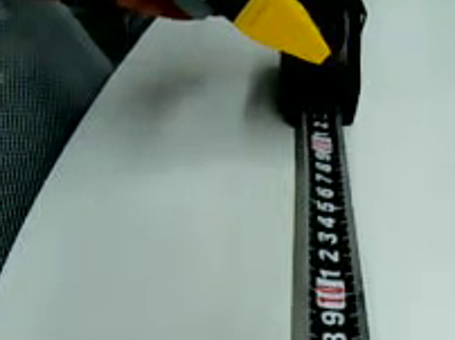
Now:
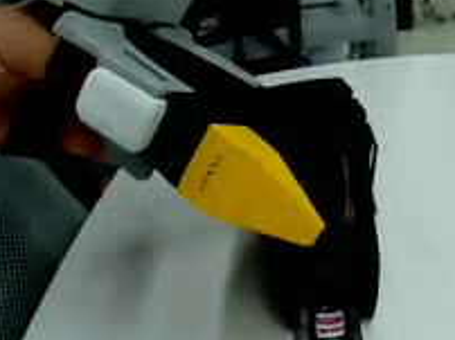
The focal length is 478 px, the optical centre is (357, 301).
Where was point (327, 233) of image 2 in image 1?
[330, 58]
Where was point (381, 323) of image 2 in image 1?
[359, 132]
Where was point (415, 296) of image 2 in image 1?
[385, 119]
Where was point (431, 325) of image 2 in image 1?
[395, 135]
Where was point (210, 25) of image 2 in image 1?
out of view
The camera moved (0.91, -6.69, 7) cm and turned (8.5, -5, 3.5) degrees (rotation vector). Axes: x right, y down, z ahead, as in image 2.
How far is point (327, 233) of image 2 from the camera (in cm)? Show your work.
Match in image 1: (330, 58)
Lens distortion: too large to triangulate
Depth by eye ≈ 17.9 cm
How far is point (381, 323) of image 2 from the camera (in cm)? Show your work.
Match in image 1: (359, 132)
Lens distortion: too large to triangulate
Depth by eye ≈ 20.2 cm
